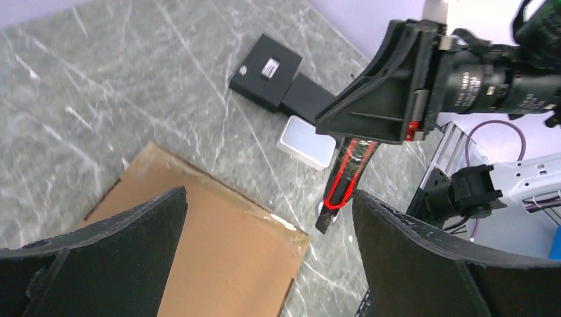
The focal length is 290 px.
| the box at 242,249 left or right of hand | left |
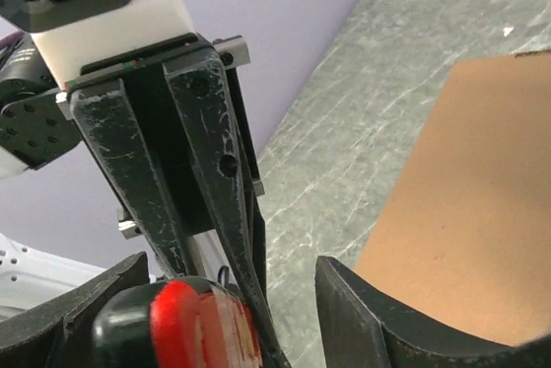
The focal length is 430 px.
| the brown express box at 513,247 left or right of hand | right |
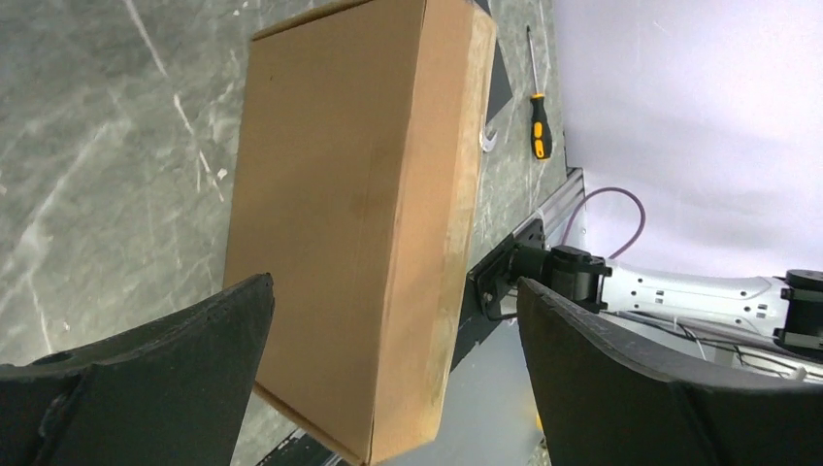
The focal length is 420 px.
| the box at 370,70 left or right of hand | left |
